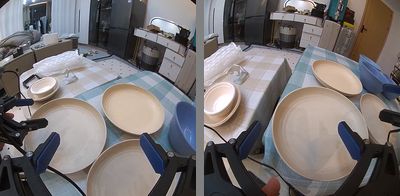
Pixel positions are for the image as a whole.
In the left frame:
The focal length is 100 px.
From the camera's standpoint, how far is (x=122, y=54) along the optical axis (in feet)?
6.571

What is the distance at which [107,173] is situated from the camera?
0.519 feet

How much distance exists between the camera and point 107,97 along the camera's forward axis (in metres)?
0.324

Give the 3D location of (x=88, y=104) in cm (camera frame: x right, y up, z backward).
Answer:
(-2.8, -2.0, -28.4)

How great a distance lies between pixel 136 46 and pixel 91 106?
2.181 m

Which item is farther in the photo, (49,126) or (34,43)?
(34,43)

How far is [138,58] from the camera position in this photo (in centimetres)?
198.3

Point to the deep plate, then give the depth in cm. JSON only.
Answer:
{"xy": [133, 107], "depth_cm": 30.9}

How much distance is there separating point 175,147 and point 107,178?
19.7 cm

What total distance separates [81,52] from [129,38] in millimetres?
1207

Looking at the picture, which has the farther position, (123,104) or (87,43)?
(87,43)

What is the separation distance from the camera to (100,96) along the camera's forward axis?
13.75 inches

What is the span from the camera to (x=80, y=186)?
0.143 metres

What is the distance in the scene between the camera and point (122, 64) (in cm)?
181.1

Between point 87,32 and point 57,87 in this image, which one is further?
point 87,32

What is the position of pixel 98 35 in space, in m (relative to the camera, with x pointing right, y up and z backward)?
(-0.002, 1.798, -2.378)

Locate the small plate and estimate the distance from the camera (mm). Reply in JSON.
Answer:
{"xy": [125, 171], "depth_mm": 161}

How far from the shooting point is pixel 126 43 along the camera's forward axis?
1.778 m

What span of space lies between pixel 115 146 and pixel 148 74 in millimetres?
496
